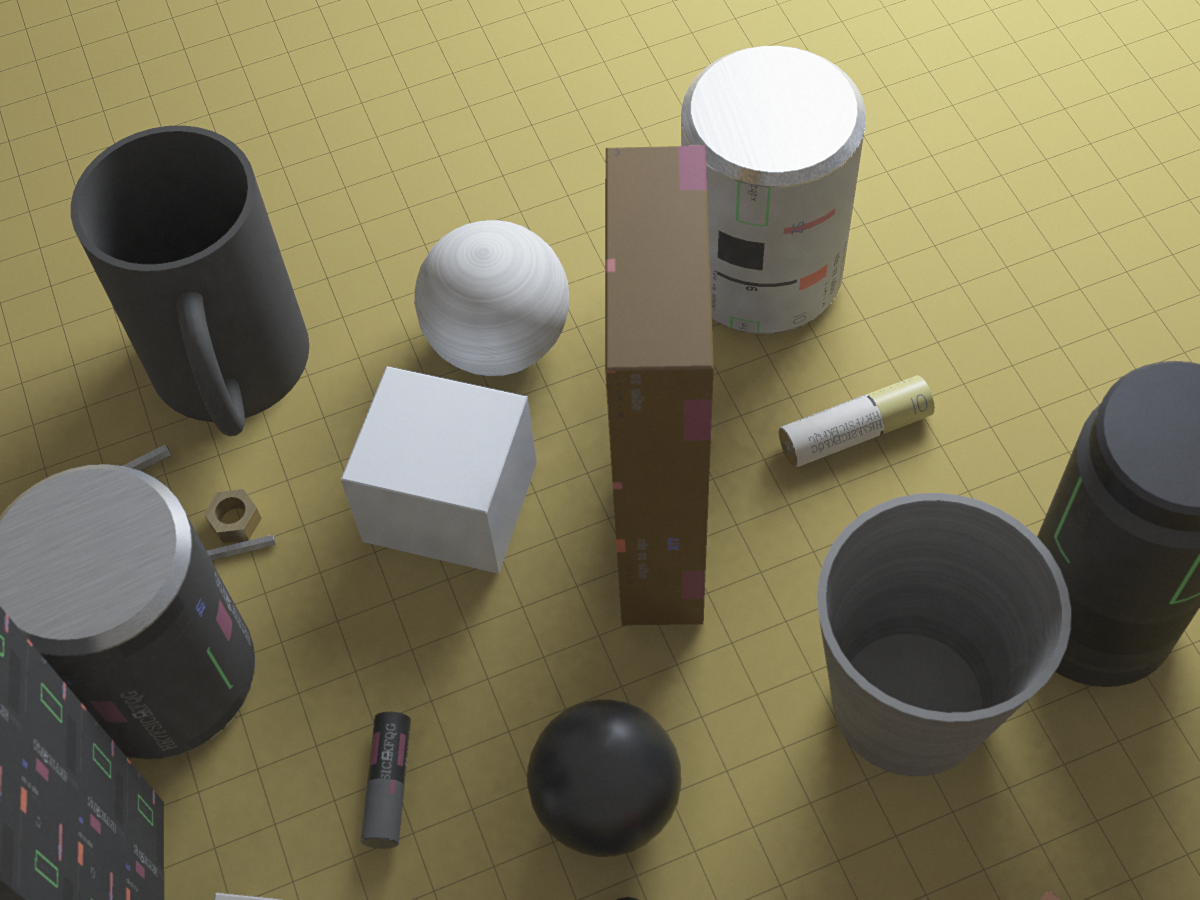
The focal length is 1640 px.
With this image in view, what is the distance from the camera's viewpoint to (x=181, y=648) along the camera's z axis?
583mm

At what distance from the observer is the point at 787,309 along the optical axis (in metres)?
0.715

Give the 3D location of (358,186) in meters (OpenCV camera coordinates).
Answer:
(-0.116, -0.126, 0.786)

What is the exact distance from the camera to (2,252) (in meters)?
0.774

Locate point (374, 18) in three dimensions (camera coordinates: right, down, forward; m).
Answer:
(-0.115, -0.221, 0.841)

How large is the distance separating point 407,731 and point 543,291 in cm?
18.9

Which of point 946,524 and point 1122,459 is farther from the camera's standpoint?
point 946,524

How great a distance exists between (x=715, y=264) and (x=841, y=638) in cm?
17.3

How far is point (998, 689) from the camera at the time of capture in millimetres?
619

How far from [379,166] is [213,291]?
170 mm

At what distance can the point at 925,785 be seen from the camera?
0.627 metres

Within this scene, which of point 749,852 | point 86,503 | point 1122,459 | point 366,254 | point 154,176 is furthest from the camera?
point 366,254

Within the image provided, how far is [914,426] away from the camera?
70.7 centimetres

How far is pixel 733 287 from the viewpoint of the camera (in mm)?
704

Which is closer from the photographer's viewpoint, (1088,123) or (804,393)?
(804,393)

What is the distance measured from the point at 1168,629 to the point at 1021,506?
0.341ft

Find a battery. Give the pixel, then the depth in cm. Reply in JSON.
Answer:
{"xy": [856, 421], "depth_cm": 68.9}

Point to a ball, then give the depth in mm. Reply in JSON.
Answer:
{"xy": [491, 298], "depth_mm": 675}

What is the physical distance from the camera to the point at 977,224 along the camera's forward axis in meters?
0.760
